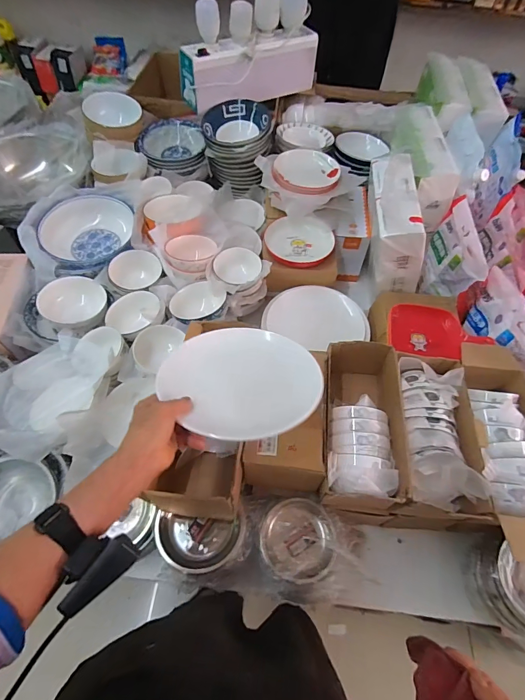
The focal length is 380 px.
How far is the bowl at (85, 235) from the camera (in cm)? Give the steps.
Edges: (36, 231), (132, 231)
Physical size ≈ 25.6 cm
Size in the image = 132 - 36 = 96 px
Distance = focal length × physical size / size in the image = 380 × 25.6 / 96 = 101.3 cm
